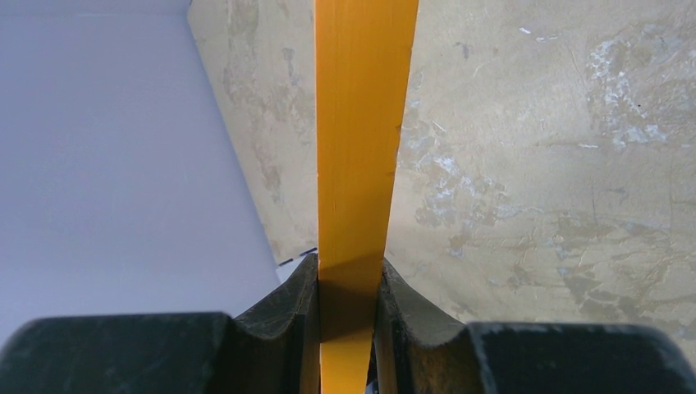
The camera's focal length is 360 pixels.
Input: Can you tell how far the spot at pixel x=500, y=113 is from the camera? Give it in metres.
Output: 0.305 metres
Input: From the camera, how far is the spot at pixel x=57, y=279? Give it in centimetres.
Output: 62.6 centimetres
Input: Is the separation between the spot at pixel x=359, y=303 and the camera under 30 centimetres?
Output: yes
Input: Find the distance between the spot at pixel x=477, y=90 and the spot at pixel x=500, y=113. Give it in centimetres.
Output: 3.0 centimetres
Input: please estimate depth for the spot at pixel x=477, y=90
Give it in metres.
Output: 0.315 metres
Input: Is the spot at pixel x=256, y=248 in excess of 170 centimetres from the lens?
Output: no
